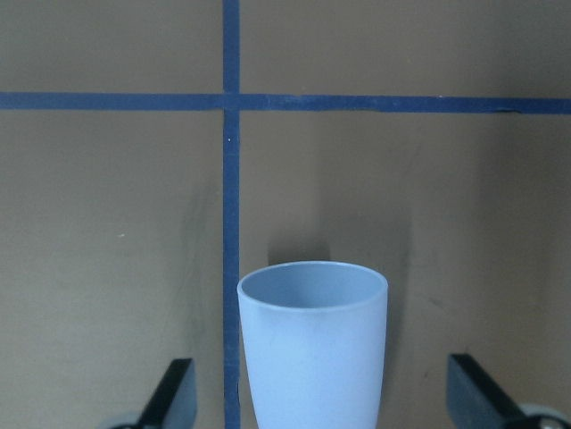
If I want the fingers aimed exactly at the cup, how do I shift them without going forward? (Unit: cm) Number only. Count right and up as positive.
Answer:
[+0.0, +1.1]
